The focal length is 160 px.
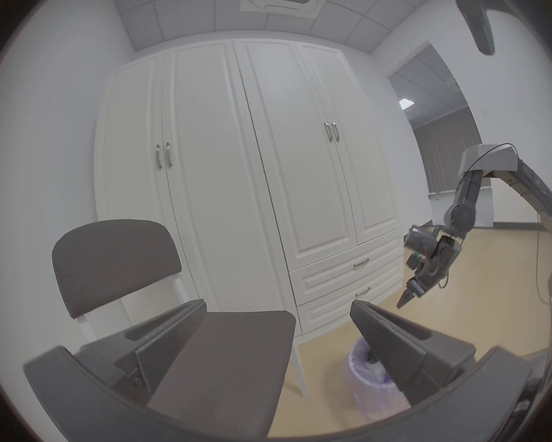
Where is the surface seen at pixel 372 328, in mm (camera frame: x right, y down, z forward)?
(49, 54, 63)

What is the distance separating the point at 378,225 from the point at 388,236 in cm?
10.9

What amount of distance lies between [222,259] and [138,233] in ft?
1.065

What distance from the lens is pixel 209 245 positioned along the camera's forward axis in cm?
60.5

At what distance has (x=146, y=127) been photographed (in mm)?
529

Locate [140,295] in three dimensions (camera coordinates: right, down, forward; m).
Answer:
(-0.593, 0.323, 0.523)

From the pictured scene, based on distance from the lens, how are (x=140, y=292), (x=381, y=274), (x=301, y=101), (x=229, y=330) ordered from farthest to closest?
1. (x=381, y=274)
2. (x=301, y=101)
3. (x=140, y=292)
4. (x=229, y=330)

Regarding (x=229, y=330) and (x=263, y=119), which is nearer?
(x=229, y=330)

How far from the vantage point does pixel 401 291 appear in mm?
853

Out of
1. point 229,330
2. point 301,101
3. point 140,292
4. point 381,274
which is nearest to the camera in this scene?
point 229,330

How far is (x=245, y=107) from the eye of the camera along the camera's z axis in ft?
2.079

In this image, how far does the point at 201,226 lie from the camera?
59.8 centimetres

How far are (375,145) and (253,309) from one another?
44.23 inches

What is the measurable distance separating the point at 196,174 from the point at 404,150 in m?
2.402

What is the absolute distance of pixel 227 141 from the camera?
0.620 metres

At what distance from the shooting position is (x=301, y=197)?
27.49 inches

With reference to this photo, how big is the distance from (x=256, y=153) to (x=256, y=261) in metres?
0.460

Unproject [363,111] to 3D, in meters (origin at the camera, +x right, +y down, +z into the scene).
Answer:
(0.545, -0.688, 0.799)

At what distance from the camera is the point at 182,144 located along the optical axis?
0.574 meters

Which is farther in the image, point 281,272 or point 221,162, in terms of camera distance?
point 281,272

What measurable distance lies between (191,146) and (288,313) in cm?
71.5

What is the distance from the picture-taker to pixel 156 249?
1.401 feet

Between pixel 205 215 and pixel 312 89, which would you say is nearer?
pixel 205 215
